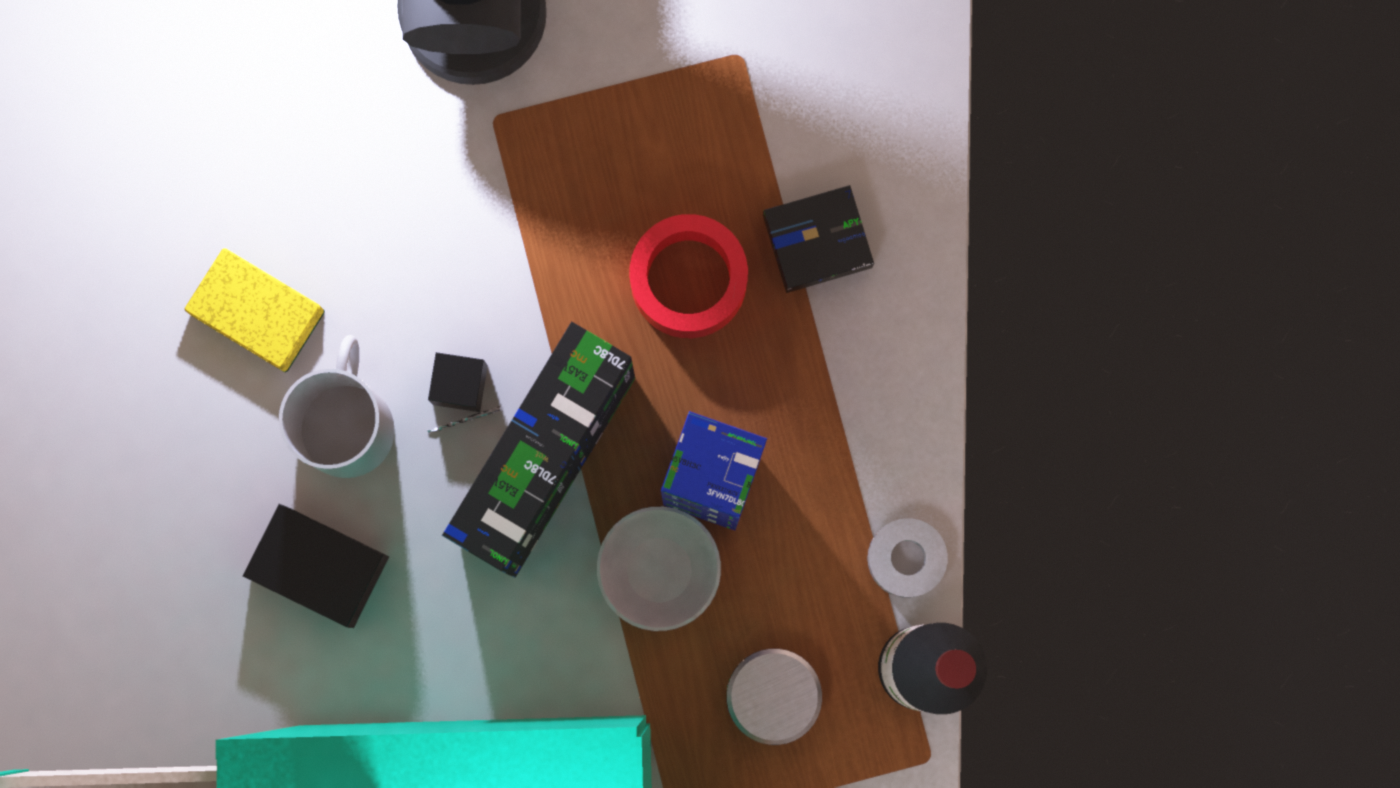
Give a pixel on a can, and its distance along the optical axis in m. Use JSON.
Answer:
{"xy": [774, 696], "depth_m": 2.106}

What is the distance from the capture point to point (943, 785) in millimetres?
2134

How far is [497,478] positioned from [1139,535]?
1.09 m

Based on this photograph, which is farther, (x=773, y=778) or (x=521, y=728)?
(x=773, y=778)

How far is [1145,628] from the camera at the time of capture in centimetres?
282.6

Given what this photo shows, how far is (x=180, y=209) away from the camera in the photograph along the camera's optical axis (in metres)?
2.19

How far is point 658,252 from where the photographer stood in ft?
7.15

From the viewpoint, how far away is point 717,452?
197.2 cm

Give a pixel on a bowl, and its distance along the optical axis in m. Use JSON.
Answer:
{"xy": [658, 568], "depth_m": 2.149}

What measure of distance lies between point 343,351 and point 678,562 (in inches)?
14.06

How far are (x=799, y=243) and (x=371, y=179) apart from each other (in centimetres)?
40.2

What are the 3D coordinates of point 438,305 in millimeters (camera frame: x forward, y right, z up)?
(2181, -241, 82)

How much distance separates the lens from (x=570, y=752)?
5.759 ft

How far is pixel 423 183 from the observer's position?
2.19 m

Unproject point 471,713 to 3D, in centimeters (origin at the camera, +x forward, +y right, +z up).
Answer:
(214.0, -20.7, -28.9)

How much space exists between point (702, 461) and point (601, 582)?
200 mm

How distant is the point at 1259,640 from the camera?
282.5 cm

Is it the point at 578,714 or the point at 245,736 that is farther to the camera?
the point at 578,714

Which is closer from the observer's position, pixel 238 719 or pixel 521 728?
pixel 521 728
